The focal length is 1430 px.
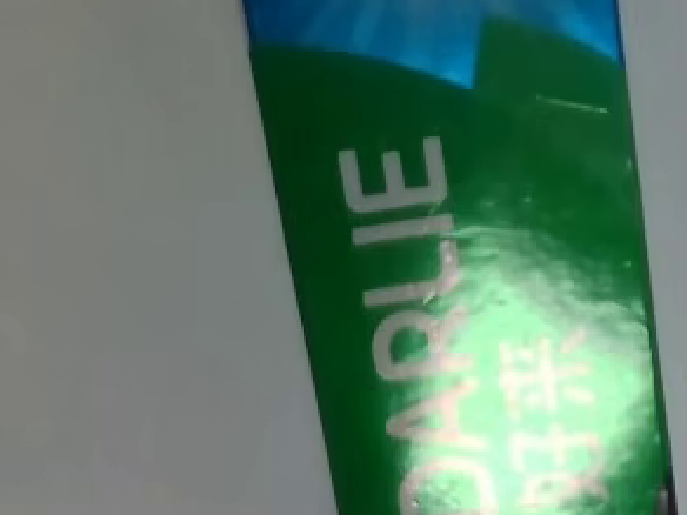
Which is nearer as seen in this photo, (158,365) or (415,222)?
(415,222)

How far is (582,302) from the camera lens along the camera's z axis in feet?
0.72

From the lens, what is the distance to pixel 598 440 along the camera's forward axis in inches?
9.01

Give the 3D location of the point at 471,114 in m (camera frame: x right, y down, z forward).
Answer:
(0.019, -0.021, 0.211)

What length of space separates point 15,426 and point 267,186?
0.07 metres

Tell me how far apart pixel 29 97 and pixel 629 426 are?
11.6 cm

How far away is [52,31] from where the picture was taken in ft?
0.82

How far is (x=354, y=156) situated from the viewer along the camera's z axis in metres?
0.21

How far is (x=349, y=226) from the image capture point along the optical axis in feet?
0.71

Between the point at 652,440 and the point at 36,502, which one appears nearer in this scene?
the point at 652,440

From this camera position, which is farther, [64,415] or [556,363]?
[64,415]

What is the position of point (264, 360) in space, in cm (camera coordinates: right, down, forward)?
(-1.4, 1.9, 27.0)

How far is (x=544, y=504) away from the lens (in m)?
0.23

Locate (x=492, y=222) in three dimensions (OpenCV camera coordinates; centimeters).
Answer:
(2.3, -0.5, 21.7)

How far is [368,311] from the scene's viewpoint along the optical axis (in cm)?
22.2

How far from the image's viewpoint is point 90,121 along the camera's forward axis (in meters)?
0.26

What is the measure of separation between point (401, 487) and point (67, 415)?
73mm

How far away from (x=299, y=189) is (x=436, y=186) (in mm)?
20

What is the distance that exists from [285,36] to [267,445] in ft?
0.31

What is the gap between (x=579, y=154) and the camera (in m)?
0.21

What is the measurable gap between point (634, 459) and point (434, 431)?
0.108 ft
